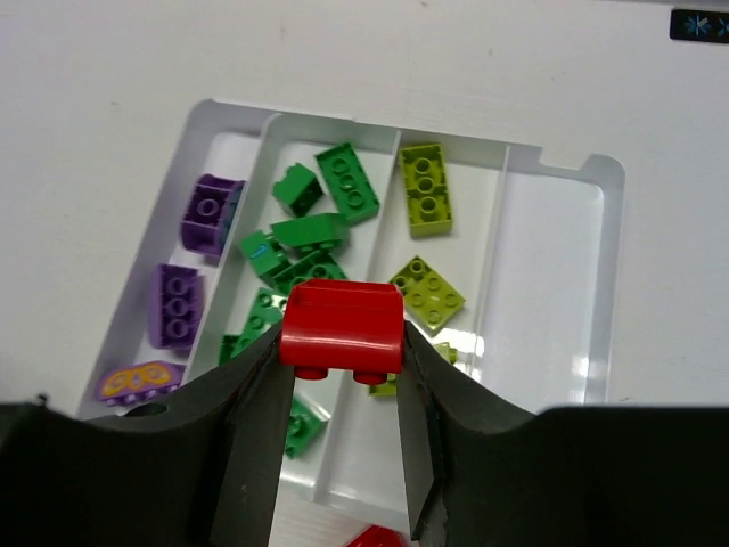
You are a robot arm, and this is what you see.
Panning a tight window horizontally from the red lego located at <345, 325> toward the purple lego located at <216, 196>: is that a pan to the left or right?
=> Left.
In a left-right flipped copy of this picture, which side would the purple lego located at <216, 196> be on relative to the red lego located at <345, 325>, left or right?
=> Right.
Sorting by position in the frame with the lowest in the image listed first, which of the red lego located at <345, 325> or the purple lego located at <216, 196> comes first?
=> The red lego.
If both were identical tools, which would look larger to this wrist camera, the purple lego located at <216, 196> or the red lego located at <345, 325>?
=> The red lego.
